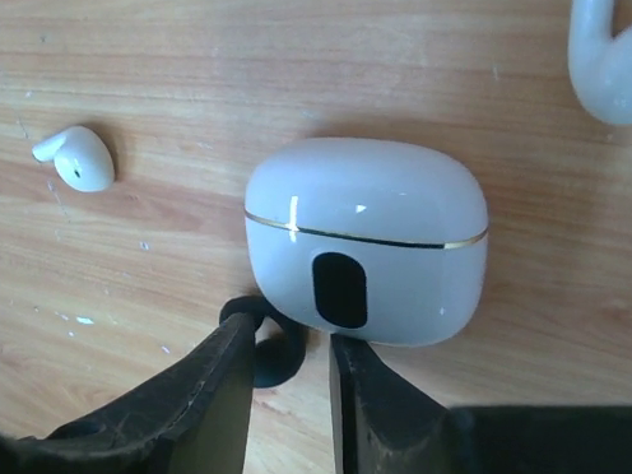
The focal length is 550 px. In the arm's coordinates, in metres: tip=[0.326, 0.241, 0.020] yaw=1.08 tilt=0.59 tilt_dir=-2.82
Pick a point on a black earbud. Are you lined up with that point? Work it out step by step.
Black earbud: at (282, 349)
Spot straight below the gripper: (292, 326)
Gap right in the image: about -0.003 m
Gap up in the image: about -0.009 m
Image right, in the arm's axes = (cos(yaw), sin(yaw)) = (cos(1.08), sin(1.08)) = (0.471, 0.882)
Image up, in the arm's axes = (-sin(yaw), cos(yaw)) = (-0.882, 0.471)
Move = gap right * image right + gap up * image up = -0.003 * (0.471, 0.882) + (-0.009) * (-0.882, 0.471) = (0.007, -0.007) m
Target = tip + move = (0.326, 0.241) + (0.007, -0.007) = (0.333, 0.234) m
Length of the move = sqrt(0.007^2 + (-0.007)^2) = 0.010 m
Lined up (within 0.02 m)? 0.010 < 0.02, so yes
